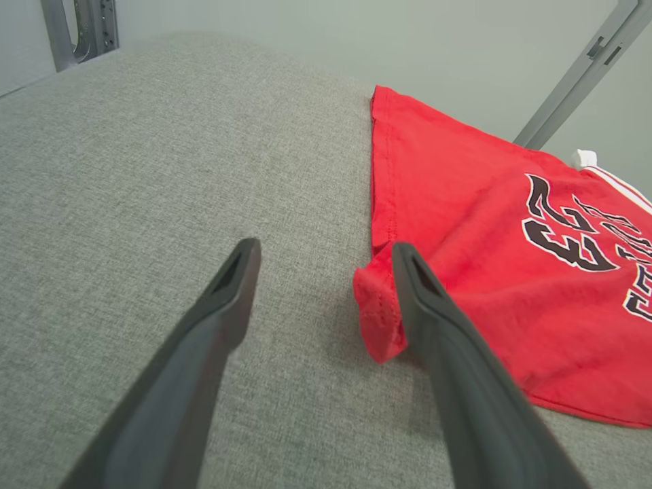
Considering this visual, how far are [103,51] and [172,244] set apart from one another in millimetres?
821

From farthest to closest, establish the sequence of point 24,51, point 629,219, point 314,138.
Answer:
point 24,51, point 629,219, point 314,138

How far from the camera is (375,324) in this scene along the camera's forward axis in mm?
133

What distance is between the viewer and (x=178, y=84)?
0.844ft

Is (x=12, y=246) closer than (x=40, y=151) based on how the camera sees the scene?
Yes

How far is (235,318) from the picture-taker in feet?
0.263

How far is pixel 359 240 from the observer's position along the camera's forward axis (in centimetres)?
19.6

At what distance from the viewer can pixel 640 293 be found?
9.37 inches

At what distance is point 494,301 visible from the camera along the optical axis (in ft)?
0.549

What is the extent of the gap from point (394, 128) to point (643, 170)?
729mm

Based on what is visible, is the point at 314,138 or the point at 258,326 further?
the point at 314,138

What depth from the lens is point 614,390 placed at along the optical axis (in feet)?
0.575

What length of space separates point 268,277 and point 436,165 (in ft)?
0.597

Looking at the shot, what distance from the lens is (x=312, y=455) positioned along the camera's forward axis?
128 millimetres

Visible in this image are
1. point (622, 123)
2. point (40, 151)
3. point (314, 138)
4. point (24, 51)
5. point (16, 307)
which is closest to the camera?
point (16, 307)

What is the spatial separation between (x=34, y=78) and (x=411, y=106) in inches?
28.36

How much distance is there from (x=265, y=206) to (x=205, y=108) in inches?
4.33

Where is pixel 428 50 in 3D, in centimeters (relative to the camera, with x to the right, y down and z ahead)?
(19.4, -36.8, 61.4)

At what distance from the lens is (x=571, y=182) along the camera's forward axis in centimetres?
31.4

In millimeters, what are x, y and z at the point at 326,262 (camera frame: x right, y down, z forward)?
(0, 10, 179)

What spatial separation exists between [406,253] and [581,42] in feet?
2.370

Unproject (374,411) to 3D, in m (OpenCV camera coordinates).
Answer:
(0.021, 0.071, 0.143)
